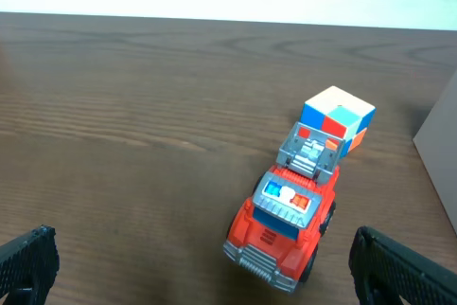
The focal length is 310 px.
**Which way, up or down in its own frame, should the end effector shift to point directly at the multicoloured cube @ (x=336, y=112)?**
down

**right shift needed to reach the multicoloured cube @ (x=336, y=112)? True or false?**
true

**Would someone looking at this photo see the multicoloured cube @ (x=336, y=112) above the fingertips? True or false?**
true

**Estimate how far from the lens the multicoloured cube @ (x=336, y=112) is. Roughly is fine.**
approx. 294 millimeters

